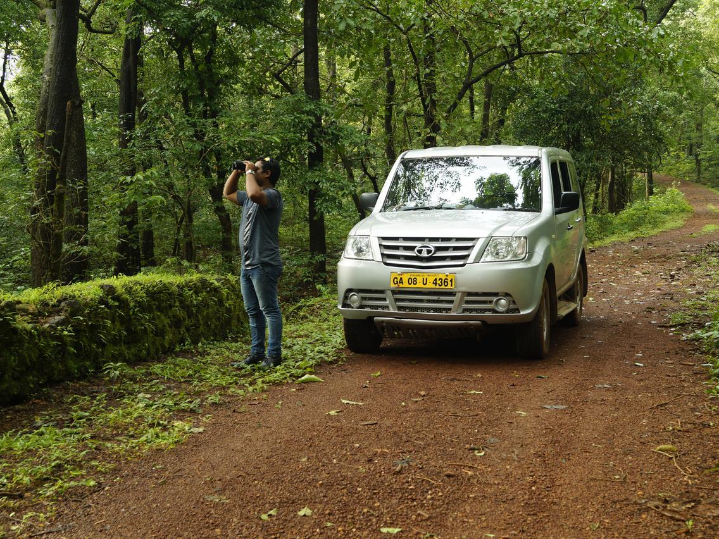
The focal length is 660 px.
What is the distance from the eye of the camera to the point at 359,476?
3718 millimetres

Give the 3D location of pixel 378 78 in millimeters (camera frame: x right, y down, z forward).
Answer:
(541, -5504, 19055)

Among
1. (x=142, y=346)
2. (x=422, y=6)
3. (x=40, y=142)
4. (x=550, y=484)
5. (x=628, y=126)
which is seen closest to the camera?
(x=550, y=484)

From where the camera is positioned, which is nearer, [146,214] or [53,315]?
[53,315]

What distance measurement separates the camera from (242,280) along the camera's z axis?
6.67 meters

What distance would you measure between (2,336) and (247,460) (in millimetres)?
2276

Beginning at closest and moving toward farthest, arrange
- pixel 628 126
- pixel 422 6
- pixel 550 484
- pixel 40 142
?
pixel 550 484
pixel 40 142
pixel 422 6
pixel 628 126

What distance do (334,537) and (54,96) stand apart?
23.7 ft

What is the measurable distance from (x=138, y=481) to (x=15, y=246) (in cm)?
1458

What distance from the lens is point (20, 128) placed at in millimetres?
18608

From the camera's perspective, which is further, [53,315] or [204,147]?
[204,147]

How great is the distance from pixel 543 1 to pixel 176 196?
7718 mm

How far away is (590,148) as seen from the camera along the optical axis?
24.3 m

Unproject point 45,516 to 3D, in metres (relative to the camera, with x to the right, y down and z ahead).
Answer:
(-1.56, 1.23, 3.32)

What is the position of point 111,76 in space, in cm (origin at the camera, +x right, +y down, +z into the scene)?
(-847, -660, 2276)

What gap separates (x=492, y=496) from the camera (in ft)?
11.1

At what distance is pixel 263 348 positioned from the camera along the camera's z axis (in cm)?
678

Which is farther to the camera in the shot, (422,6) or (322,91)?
(322,91)

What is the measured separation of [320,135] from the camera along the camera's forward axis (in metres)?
14.2

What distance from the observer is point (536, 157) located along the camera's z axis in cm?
762

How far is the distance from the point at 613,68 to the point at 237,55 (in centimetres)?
856

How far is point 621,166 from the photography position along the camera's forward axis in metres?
26.1

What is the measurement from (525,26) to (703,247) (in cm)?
866
